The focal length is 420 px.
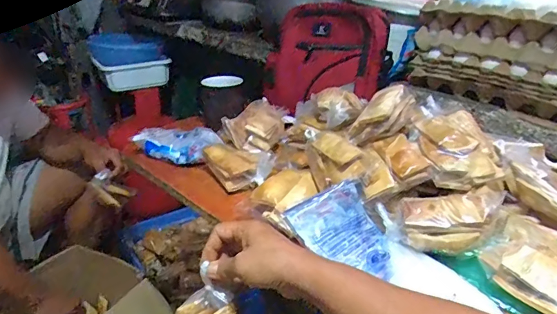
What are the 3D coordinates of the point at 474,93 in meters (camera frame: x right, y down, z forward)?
(0.327, -0.107, 0.709)

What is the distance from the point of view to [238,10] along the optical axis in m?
1.283

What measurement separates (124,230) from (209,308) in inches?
41.09

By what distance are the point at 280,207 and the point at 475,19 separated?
46.2 centimetres

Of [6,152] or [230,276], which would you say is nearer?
[230,276]

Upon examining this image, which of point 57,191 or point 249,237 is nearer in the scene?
point 249,237

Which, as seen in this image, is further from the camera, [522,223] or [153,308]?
[153,308]

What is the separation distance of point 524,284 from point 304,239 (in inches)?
8.80

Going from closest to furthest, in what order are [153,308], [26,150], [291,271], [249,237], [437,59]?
1. [291,271]
2. [249,237]
3. [437,59]
4. [153,308]
5. [26,150]

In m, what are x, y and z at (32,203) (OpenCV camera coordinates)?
(-0.702, 0.133, 1.211)

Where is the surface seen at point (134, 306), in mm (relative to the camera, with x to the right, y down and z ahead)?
(-339, 353, 1001)

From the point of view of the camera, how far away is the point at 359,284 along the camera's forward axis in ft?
1.209

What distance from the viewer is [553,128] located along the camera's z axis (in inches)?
24.85

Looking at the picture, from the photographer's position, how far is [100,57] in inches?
57.65

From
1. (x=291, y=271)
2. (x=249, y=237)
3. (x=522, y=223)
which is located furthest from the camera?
(x=522, y=223)

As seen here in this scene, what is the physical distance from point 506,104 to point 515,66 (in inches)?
2.45

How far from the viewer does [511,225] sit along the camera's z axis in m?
0.489

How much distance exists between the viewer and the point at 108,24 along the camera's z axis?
1.467 meters

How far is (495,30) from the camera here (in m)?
0.669

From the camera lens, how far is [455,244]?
453 millimetres

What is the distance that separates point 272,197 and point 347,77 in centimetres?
34.3

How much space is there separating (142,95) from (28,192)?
495 mm

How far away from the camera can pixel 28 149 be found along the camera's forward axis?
1.178 m
